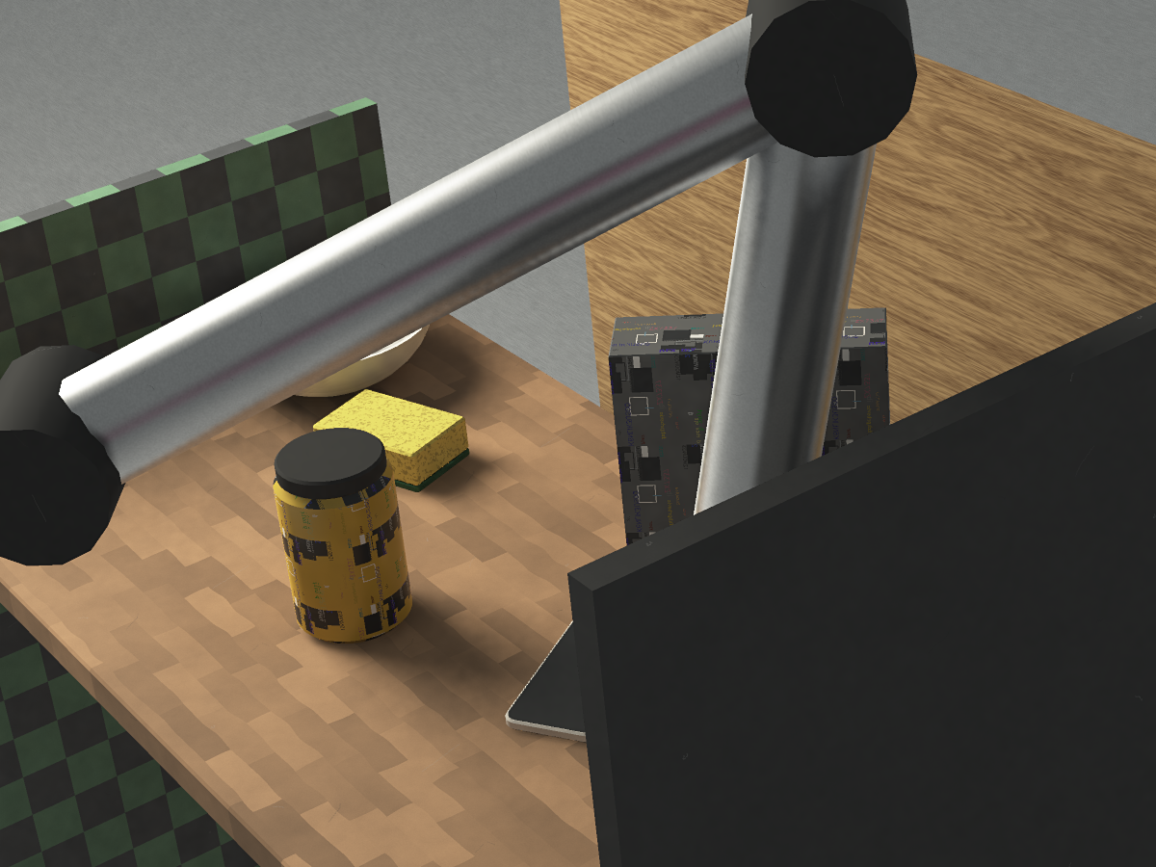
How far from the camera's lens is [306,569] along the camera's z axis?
1884 millimetres

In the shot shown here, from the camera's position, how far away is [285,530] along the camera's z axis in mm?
1882

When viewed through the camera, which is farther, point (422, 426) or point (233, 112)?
point (233, 112)

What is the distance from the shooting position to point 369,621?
190.2 cm

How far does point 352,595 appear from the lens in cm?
188.7

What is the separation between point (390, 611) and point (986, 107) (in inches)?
23.84

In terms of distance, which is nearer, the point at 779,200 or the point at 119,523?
the point at 779,200

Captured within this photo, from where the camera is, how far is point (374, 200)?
7.889 ft

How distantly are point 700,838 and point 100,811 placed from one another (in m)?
1.341

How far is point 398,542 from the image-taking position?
6.239 ft

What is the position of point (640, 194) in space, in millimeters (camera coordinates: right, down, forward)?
(32, -123, 1319)

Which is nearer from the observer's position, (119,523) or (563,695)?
(563,695)

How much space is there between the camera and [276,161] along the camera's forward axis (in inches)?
91.60

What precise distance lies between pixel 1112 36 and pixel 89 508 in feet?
12.823

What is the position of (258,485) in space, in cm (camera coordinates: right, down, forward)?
(-26.6, 4.3, 213.1)

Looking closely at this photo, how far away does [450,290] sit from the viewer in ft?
4.378

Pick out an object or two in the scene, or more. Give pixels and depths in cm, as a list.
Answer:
- jar [342,535]: 186.1 cm

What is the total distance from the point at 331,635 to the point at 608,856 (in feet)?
2.282
